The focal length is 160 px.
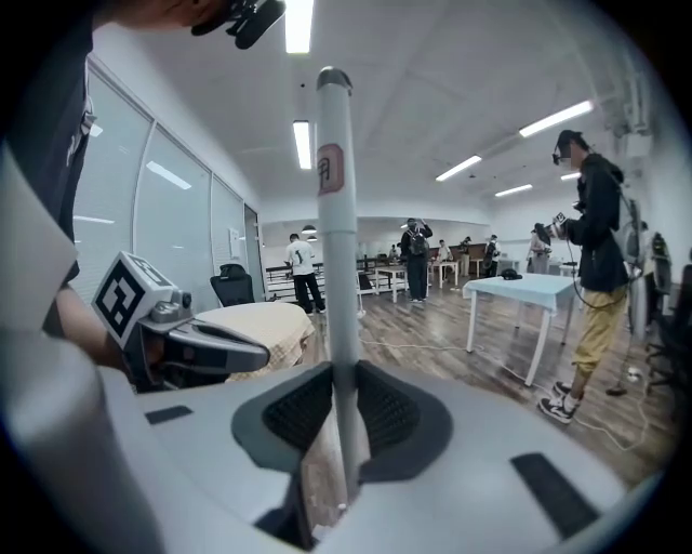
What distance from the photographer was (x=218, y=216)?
5.962ft

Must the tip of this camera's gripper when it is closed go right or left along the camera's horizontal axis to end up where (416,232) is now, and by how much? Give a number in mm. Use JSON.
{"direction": "right", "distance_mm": 1364}

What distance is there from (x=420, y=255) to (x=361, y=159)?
2781 mm

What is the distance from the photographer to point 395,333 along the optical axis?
2.082m

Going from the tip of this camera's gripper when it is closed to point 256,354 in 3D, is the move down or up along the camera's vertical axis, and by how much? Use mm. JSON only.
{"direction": "down", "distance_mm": 26}

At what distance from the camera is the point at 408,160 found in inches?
135.81

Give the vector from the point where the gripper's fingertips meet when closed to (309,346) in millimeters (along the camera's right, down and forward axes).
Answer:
(-468, 798, 1841)

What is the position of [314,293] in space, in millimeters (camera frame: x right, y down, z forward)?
(-658, 280, 3173)

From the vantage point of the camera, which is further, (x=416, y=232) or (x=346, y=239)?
(x=416, y=232)

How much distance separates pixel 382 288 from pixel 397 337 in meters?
2.618

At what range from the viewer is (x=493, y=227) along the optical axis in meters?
4.995

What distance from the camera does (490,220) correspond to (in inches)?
191.84

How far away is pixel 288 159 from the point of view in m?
2.967

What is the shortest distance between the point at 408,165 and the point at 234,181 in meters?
4.055

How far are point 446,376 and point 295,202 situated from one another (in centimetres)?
429.6

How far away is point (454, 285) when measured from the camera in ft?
14.870

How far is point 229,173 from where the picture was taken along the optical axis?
1981 mm

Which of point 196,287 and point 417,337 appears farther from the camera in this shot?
point 417,337

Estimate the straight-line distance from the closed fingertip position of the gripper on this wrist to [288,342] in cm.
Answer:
60.5

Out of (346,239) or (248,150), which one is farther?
(248,150)

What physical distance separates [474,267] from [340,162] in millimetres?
7353

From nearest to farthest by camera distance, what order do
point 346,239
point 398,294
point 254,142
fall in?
point 346,239 → point 254,142 → point 398,294

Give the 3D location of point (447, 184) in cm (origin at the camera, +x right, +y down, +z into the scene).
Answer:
(315.3, -301.1, 423.4)

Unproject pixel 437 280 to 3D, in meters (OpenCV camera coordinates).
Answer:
(3.142, 0.038, 5.247)

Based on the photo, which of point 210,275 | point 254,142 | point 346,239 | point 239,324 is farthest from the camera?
point 254,142

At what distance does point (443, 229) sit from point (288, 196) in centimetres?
502.0

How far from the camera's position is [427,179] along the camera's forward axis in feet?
13.435
